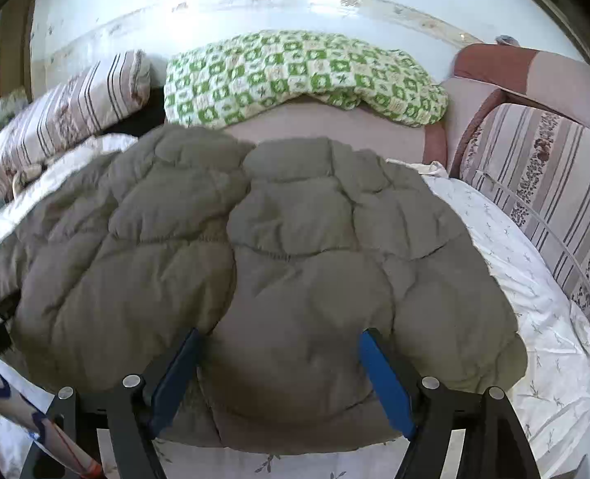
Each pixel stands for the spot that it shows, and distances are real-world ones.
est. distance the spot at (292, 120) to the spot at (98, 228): 526 millimeters.
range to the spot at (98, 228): 140 millimeters.
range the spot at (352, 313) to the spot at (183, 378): 88 millimeters.
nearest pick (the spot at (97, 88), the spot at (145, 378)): The spot at (145, 378).
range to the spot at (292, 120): 565 millimeters.
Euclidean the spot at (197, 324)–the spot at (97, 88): 776 millimeters.
